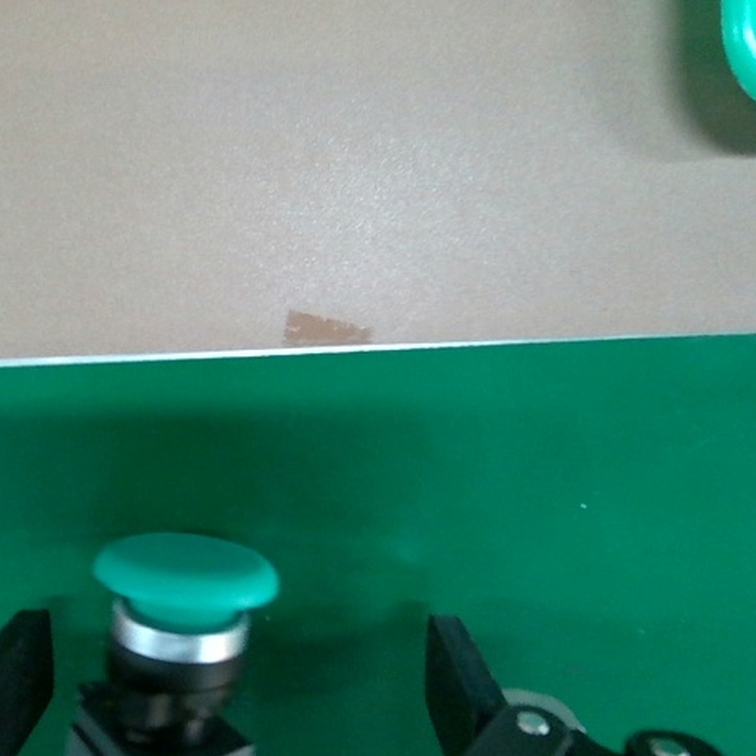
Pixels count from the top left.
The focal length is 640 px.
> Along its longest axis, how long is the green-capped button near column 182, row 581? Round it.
close to 4 cm
